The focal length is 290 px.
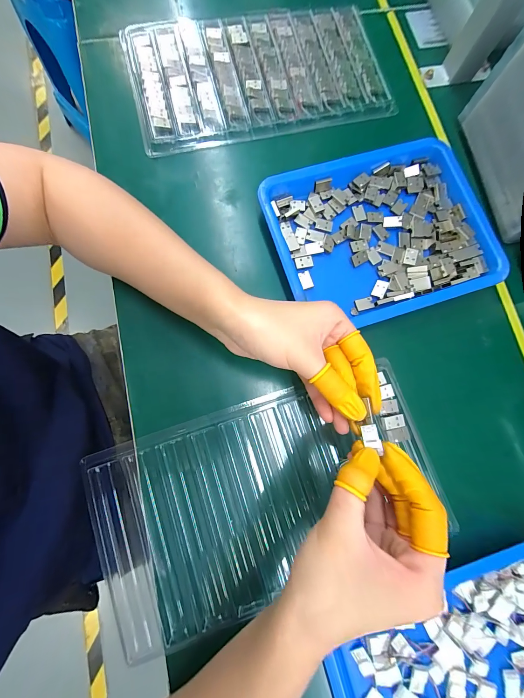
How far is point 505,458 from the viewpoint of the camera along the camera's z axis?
30.1cm

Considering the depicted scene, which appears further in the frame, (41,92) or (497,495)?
(41,92)

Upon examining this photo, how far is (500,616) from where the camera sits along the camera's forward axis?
0.241 metres

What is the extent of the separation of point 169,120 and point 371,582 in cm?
44.2

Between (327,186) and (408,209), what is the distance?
0.301ft

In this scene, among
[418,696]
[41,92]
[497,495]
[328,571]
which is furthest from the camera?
[41,92]

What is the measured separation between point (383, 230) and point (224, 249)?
0.557 ft

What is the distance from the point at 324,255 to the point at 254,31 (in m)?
0.296

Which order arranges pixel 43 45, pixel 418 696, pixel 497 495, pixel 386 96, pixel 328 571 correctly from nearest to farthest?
pixel 328 571
pixel 418 696
pixel 497 495
pixel 386 96
pixel 43 45

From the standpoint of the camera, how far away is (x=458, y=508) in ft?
0.916

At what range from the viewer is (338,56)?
341 mm

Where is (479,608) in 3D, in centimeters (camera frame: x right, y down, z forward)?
(17.7, 21.1, 24.3)

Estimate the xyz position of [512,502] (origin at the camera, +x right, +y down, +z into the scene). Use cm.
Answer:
(24.2, 14.7, 28.6)

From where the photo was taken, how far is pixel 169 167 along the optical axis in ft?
1.039

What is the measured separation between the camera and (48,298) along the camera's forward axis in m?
0.962

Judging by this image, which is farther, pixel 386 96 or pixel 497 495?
pixel 386 96

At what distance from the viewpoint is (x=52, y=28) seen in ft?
2.580

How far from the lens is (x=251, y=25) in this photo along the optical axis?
33.7 centimetres

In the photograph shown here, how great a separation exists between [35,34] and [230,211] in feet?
3.930

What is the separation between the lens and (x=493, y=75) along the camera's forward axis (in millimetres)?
294

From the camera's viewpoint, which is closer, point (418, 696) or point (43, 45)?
point (418, 696)

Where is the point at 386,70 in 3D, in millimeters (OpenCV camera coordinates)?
(154, -348, 356)

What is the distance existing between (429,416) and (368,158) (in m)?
0.280
